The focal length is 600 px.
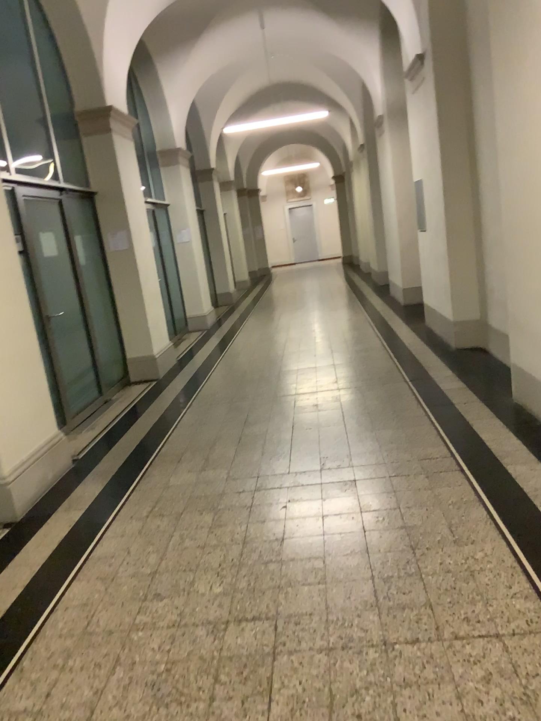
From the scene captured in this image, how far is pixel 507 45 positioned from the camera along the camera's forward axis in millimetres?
3777

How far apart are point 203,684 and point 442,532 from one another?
132 centimetres

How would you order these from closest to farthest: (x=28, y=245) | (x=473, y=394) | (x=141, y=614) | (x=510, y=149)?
(x=141, y=614)
(x=510, y=149)
(x=28, y=245)
(x=473, y=394)

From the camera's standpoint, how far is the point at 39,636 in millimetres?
2441

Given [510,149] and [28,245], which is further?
[28,245]

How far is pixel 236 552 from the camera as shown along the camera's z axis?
2900 millimetres

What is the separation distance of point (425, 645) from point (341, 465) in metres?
1.69

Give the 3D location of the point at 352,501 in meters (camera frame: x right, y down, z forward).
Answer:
(0.45, 0.81, 3.25)

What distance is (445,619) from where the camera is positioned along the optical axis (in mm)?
2223

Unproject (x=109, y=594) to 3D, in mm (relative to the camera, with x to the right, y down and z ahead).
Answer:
(-714, 1084, 2688)

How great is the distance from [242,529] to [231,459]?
3.38ft

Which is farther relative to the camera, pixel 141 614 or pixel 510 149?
pixel 510 149

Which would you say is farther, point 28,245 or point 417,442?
point 28,245

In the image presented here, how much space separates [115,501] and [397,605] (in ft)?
6.52

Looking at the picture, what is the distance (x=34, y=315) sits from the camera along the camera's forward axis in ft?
13.9

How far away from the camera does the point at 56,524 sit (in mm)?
3475

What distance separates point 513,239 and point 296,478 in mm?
2187

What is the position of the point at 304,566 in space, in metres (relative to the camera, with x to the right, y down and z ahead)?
(0.16, 0.96, 2.70)

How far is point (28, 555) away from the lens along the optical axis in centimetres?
315

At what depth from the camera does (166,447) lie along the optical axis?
14.9 ft

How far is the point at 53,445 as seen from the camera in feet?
13.7

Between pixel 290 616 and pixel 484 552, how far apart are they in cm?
91

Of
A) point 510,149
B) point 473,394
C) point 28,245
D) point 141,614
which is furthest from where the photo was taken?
point 473,394
